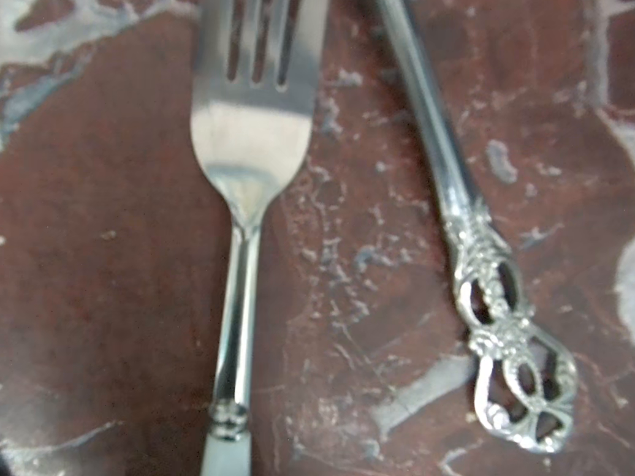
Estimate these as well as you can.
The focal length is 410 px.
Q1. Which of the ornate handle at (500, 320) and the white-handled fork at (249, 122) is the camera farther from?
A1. The ornate handle.

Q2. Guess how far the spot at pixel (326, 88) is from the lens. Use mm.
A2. 87 mm.

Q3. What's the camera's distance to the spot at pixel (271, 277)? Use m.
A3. 0.088 m.

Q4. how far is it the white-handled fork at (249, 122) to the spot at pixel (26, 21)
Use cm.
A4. 4.3 cm.

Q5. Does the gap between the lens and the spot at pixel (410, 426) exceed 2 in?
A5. Yes.

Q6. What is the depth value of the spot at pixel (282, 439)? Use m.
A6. 0.096 m.

